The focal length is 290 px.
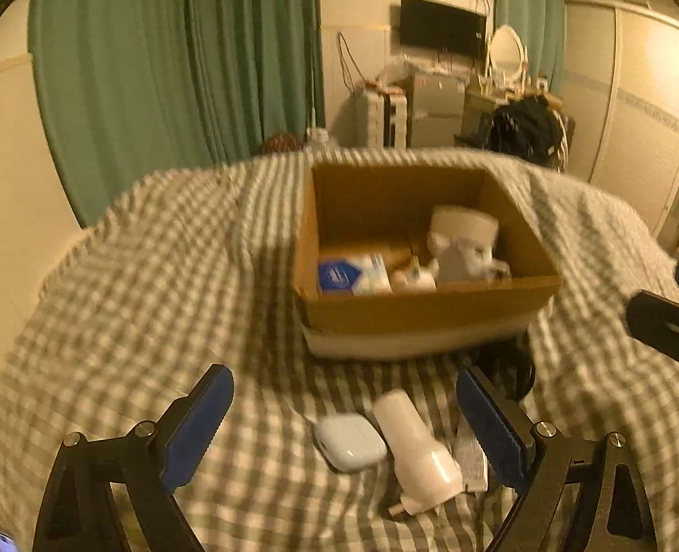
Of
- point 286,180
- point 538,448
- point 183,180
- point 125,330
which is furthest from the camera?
point 286,180

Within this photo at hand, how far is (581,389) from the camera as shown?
0.507 ft

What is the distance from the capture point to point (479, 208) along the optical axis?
0.339 metres

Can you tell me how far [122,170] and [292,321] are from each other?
1.058 m

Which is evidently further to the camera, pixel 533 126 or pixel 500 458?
pixel 533 126

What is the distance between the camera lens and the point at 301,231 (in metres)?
0.228

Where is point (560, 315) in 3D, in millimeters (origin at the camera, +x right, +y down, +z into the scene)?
(231, 39, 240)

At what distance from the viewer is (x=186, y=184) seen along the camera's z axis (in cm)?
36.0

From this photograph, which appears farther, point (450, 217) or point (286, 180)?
point (286, 180)

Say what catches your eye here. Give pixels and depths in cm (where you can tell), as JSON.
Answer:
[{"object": "white earbud case", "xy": [351, 442], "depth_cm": 18.5}, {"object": "blue-and-white packet", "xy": [351, 273], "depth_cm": 30.5}, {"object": "white bottle", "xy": [420, 452], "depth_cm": 17.2}, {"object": "checked bedspread", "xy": [142, 295], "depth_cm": 21.4}, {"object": "wall TV", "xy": [444, 26]}, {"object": "white roll", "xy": [463, 228], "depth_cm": 26.8}]

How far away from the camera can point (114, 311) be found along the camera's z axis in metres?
0.192

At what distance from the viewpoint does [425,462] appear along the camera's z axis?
16.3 cm

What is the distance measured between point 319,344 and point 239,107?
223.1 centimetres

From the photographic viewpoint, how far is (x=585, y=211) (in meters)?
0.337

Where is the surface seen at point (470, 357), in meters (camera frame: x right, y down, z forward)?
(0.128, 0.079, 0.259)

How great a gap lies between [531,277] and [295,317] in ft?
0.792

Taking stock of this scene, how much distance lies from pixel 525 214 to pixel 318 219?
1.050 feet

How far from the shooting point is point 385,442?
0.663 ft
